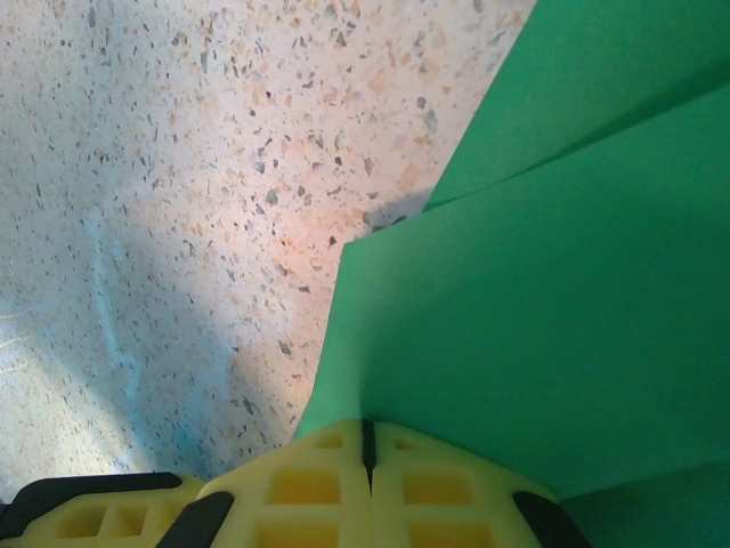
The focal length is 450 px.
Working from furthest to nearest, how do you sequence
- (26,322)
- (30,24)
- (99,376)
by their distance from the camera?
(26,322)
(99,376)
(30,24)

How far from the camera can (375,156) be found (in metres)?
0.079

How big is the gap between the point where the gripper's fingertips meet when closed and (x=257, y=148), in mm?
67

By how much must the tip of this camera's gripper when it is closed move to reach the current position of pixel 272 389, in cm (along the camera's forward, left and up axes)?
(2.0, 2.5, 0.7)

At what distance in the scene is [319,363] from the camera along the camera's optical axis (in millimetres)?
97

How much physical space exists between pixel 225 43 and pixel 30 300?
0.637 ft

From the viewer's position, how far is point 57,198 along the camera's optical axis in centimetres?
17.0

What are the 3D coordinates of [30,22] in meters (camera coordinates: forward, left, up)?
(0.150, 0.114, 0.087)

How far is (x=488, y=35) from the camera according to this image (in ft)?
0.206

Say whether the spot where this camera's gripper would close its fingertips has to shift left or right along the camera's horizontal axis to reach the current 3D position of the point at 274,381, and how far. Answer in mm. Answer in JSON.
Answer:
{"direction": "left", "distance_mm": 24}

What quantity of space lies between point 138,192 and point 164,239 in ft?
0.057

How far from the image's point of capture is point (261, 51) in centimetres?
8.9

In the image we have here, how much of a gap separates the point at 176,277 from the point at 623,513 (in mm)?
118

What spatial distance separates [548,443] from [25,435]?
0.340m

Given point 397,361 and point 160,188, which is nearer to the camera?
point 397,361

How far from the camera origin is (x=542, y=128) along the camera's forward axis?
0.060m

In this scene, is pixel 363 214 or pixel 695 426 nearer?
pixel 695 426

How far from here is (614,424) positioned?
0.204ft

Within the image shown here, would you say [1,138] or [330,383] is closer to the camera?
[330,383]

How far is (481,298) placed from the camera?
0.070 metres

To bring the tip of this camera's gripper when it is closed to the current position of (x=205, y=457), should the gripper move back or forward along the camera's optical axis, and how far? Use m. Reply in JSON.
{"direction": "forward", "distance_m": 0.049}

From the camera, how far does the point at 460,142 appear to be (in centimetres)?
6.9

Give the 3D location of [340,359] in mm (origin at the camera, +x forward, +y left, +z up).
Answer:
(93, 5, -17)

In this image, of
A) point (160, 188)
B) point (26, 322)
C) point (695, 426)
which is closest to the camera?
point (695, 426)

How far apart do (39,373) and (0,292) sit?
5.3 cm

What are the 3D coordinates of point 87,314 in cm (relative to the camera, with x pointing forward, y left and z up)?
(17.7, 11.2, -1.4)

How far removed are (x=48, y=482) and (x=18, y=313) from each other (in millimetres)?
158
